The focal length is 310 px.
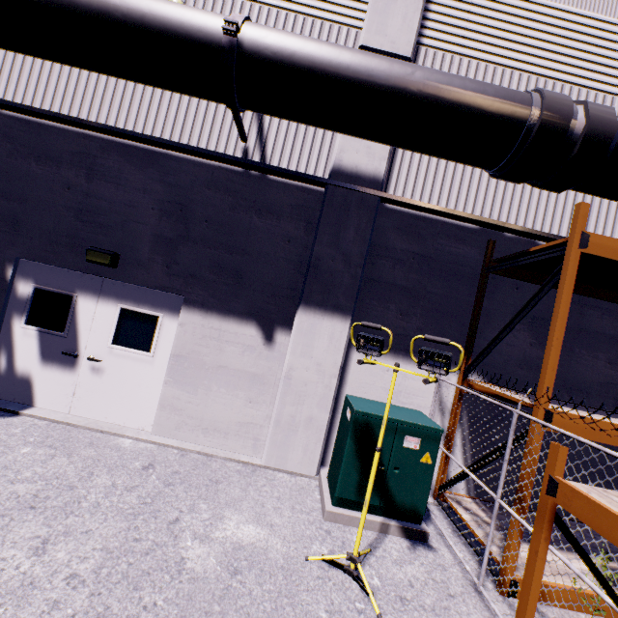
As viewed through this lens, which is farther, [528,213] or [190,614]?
[528,213]

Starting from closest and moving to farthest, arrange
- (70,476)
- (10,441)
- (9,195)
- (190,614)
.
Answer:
(190,614) → (70,476) → (10,441) → (9,195)

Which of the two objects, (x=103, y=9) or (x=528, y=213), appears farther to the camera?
(x=528, y=213)

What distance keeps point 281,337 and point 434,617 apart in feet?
13.0

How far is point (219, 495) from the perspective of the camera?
4262mm

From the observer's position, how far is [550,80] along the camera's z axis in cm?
583

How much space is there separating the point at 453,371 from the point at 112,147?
655 cm

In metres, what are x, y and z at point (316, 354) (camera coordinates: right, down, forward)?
(0.13, 0.79, 5.34)

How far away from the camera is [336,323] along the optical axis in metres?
5.37

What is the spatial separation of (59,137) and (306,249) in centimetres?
482

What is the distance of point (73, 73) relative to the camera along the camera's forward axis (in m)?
5.54

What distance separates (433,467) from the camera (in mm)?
4355

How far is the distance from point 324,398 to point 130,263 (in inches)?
164

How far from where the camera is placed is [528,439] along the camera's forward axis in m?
3.74

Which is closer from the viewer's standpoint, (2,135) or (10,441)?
(10,441)

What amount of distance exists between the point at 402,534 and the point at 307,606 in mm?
1907

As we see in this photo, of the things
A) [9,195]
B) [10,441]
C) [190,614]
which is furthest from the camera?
[9,195]

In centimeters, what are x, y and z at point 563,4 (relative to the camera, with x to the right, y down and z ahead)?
(484, -580, 588)

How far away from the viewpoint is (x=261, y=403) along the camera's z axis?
550 cm

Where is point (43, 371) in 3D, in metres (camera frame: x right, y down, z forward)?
(-4.69, 1.10, 5.46)

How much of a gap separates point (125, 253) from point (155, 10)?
3490mm

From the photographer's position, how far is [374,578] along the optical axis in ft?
11.3

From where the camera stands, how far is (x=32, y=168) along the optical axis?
547 cm
